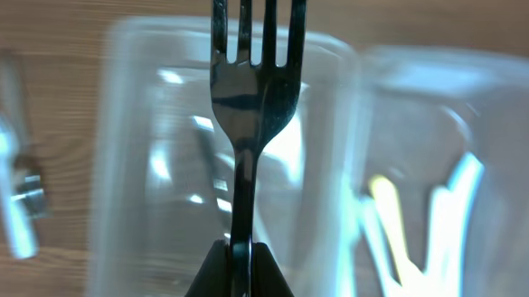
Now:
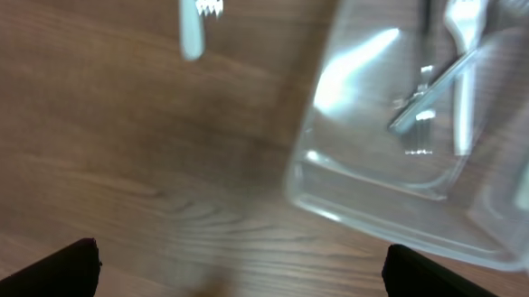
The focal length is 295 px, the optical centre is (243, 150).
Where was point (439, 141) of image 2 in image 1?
hidden
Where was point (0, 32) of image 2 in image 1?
out of view
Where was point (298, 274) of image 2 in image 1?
out of view
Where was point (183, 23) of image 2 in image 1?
[14, 227]
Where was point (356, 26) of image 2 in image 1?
[165, 204]
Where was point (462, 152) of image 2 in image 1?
hidden
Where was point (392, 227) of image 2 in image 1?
out of view
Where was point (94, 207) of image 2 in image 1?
out of view
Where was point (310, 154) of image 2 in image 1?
out of view
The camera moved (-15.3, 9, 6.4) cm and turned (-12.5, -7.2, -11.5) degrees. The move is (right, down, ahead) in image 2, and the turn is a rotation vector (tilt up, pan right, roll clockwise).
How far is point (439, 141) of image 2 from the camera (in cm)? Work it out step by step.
Match in image 1: hidden, so can't triangulate
Depth by eye ≈ 28.4 cm
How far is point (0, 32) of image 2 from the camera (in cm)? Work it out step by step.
Match in image 1: out of view, so can't triangulate
Depth by eye ≈ 31.6 cm
